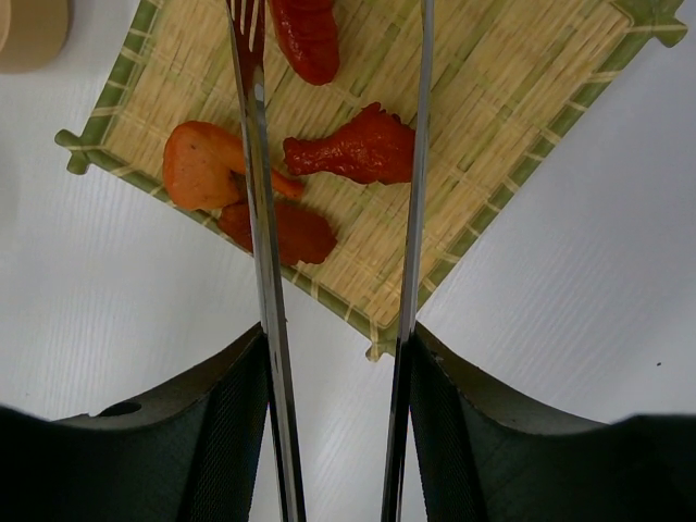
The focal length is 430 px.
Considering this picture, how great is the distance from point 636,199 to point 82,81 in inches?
12.20

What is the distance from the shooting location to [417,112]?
8.56 inches

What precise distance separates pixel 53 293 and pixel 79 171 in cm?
11.5

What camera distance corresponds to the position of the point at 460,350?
272mm

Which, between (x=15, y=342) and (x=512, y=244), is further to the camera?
(x=15, y=342)

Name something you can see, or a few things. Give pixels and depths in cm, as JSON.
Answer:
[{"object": "yellow woven mat", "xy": [499, 120], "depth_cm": 21.3}, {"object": "red sausage", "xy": [307, 37], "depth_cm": 19.1}]

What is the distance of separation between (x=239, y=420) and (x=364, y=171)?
5.86 inches

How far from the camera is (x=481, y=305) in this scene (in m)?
0.258

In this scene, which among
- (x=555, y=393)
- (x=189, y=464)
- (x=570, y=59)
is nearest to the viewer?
(x=189, y=464)

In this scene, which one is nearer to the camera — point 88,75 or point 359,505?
point 88,75

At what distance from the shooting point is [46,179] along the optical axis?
0.858 ft

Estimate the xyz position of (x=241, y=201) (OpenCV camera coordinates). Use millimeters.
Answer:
(-59, -35, 239)

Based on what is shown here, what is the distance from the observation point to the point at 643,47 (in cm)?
18.0

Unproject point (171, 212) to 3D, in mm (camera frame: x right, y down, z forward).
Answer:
(-108, -32, 259)

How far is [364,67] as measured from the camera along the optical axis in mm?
214

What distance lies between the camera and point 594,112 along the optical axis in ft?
0.691

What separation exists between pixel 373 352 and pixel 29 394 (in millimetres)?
286

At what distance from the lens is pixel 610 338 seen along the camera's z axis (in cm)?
25.7
